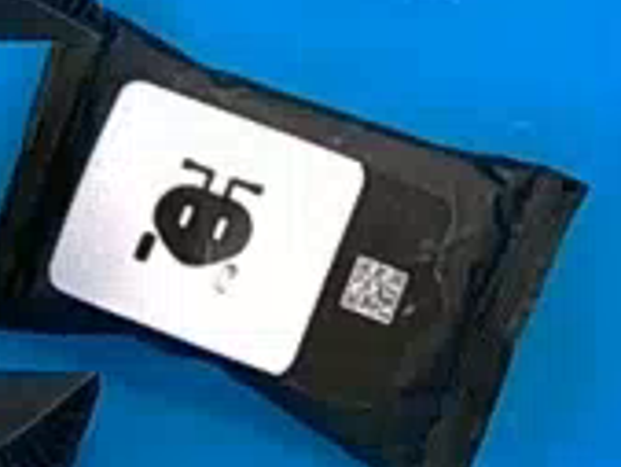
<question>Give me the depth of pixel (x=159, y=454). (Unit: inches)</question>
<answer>That's 7.4 in.</answer>
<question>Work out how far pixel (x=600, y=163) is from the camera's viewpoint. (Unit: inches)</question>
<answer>It's roughly 8.3 in from the lens.</answer>
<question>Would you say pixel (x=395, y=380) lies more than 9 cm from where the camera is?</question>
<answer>Yes.</answer>
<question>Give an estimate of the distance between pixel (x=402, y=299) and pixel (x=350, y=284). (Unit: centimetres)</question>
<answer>About 1.3 cm, straight-line.</answer>
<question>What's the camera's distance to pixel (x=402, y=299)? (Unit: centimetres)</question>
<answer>Estimated at 19.8 cm.</answer>
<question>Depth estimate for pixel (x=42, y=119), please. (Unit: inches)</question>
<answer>I'd say 8.4 in.</answer>
